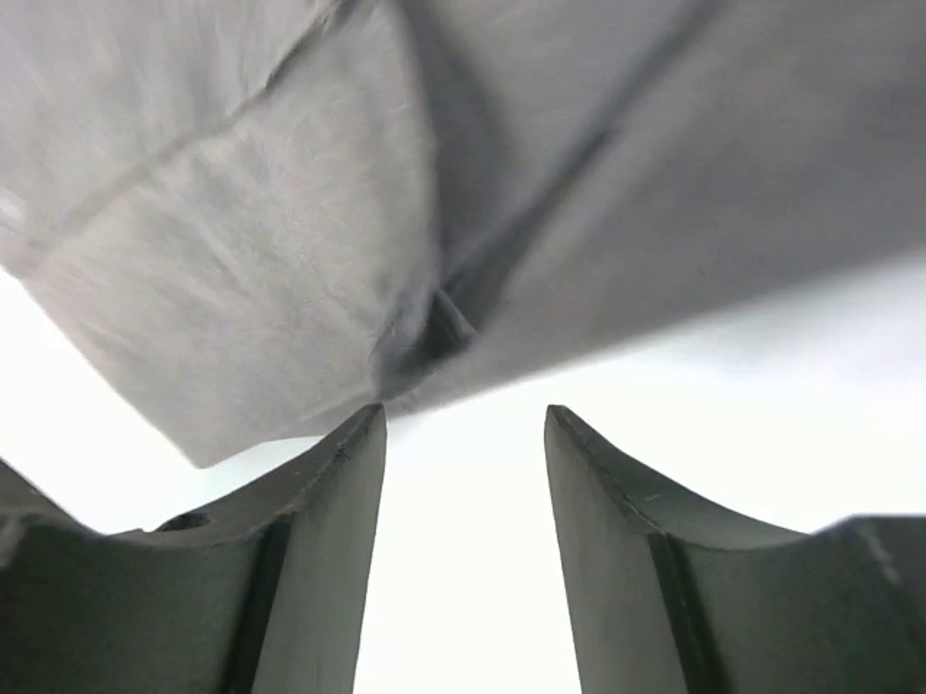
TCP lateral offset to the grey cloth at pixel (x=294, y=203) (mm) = left: 56
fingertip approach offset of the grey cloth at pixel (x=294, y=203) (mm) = 77
